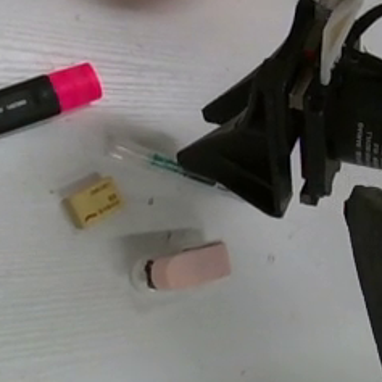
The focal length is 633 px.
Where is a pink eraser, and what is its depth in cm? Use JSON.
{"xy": [189, 266], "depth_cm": 39.3}
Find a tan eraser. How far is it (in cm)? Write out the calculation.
Pixel: (92, 200)
Edge pixels: (71, 216), (117, 189)
Span in the image = sqrt((117 - 71)^2 + (216 - 189)^2) = 53 px
Physical span: about 3.4 cm
Distance from the camera = focal length * physical span / span in the image = 633 * 3.4 / 53 = 40.6 cm
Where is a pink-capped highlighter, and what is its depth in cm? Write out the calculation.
Pixel: (18, 106)
Edge pixels: (10, 86), (25, 128)
Span in the image = sqrt((25 - 10)^2 + (128 - 86)^2) = 45 px
Physical span: about 2.6 cm
Distance from the camera = focal length * physical span / span in the image = 633 * 2.6 / 45 = 36.6 cm
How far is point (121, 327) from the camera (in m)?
0.399
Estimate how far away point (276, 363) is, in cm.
45.4
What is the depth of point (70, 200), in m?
0.390
